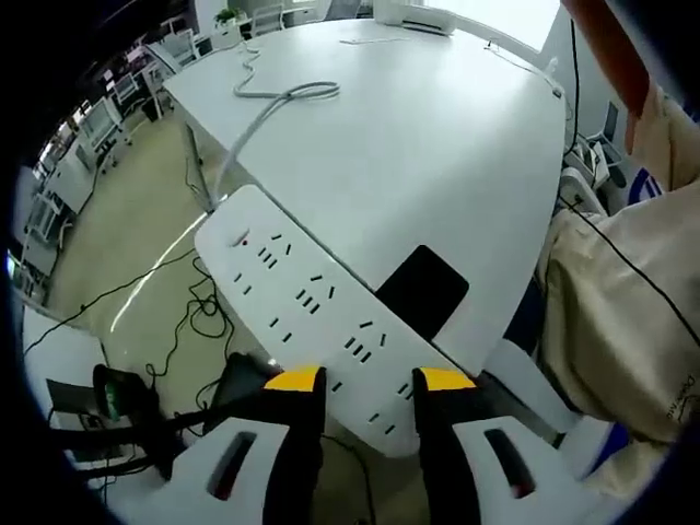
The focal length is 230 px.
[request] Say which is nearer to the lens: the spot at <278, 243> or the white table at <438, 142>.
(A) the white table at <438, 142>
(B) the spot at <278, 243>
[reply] (B) the spot at <278, 243>
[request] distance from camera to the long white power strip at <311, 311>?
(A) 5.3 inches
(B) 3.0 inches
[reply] (A) 5.3 inches
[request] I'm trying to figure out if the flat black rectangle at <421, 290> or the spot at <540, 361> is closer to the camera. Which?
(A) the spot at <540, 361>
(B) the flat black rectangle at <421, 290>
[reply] (B) the flat black rectangle at <421, 290>
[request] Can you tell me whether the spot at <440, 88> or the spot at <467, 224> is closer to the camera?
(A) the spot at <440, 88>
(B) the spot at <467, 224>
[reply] (B) the spot at <467, 224>
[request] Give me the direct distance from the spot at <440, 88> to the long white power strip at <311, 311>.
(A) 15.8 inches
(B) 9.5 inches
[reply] (A) 15.8 inches
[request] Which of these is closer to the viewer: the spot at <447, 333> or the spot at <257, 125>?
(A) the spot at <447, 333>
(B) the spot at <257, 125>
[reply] (A) the spot at <447, 333>
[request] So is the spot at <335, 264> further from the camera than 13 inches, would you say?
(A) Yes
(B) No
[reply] (B) No
